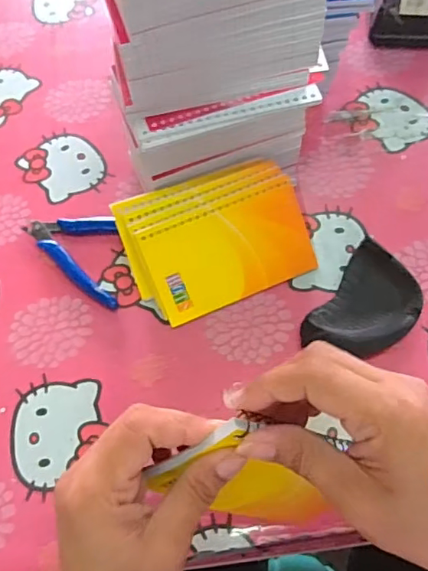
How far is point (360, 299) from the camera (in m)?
0.397
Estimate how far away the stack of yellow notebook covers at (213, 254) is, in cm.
42.8
